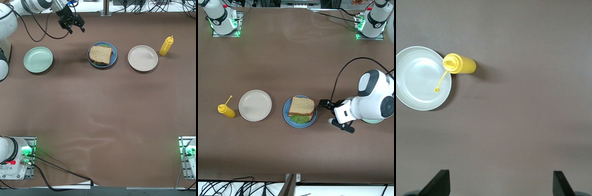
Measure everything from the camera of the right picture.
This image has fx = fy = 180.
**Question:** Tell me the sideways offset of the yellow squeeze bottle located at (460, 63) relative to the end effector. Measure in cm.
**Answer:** 12.0 centimetres left to line up with the yellow squeeze bottle located at (460, 63).

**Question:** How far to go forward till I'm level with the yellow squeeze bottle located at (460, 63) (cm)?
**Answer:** The yellow squeeze bottle located at (460, 63): 28.8 centimetres.

